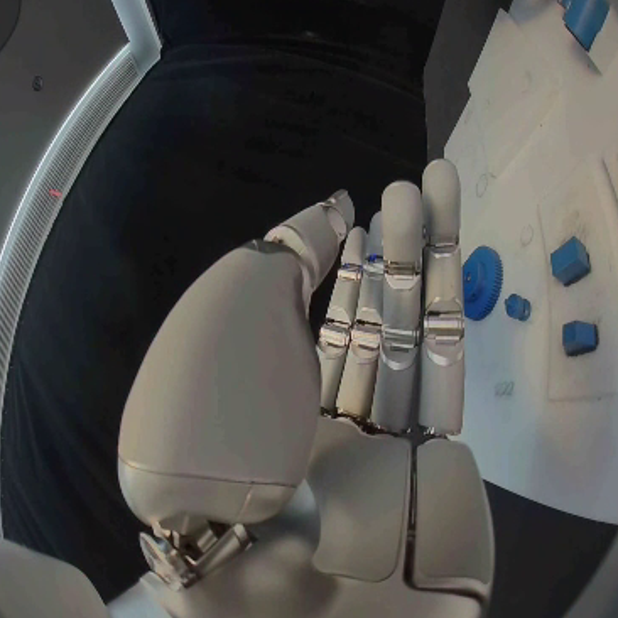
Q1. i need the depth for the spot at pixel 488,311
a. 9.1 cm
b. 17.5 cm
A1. b

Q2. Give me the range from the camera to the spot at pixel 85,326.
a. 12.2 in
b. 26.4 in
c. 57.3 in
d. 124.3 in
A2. b

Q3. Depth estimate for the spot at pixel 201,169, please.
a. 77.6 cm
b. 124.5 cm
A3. a

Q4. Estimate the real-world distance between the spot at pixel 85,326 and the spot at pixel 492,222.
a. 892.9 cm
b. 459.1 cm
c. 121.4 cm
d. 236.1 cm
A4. c

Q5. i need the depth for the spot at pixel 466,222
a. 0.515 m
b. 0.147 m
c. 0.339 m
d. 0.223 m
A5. d

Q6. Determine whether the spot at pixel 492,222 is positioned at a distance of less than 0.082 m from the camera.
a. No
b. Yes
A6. a

